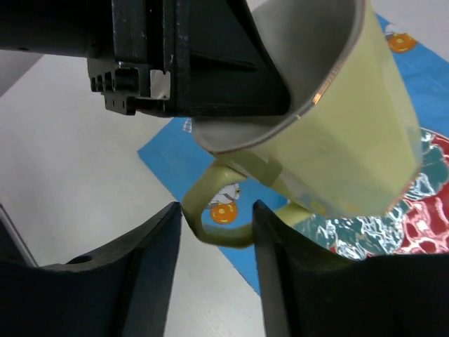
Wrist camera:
**Sideways, where's the pale yellow-green mug compared to the fingertips?**
right 2.0 inches

**Depth estimate for the pale yellow-green mug, please.**
4.2 inches

